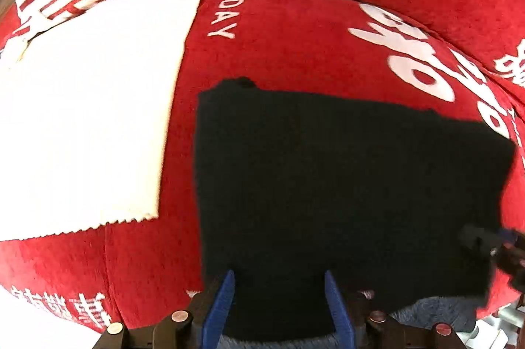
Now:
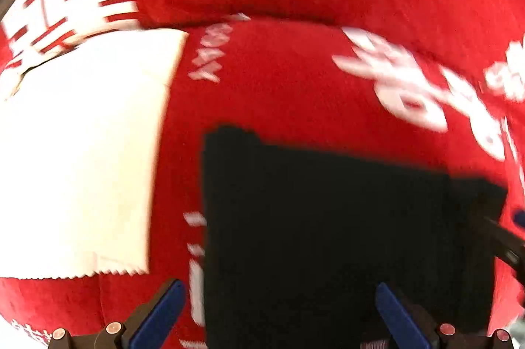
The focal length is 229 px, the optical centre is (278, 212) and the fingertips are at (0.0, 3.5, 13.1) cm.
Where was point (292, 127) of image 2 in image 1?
[300, 83]
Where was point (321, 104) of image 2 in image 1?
[330, 64]
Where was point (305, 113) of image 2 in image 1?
[316, 70]
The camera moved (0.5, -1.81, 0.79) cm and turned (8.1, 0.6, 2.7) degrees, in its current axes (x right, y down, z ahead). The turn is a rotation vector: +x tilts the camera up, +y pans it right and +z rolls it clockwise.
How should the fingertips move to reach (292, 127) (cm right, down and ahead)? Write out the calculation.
Same point in image 1: (300, 83)
Lens distortion: too large to triangulate
Depth ≈ 21.7 cm
Right of the camera ≈ 1.4 cm
Down from the camera ≈ -8.5 cm
Offset = (right, down, depth) - fingertips = (1.4, -8.5, 21.7) - (0.0, 3.5, 13.1) = (1.4, -12.0, 8.6) cm
Between the fingers? no
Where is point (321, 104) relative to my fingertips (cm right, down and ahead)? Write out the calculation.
Same point in image 1: (330, 64)
Lens distortion: too large to triangulate
Depth ≈ 22.6 cm
Right of the camera ≈ 4.7 cm
Down from the camera ≈ -11.8 cm
Offset = (right, down, depth) - fingertips = (4.7, -11.8, 22.6) - (0.0, 3.5, 13.1) = (4.7, -15.3, 9.5) cm
Between the fingers? no
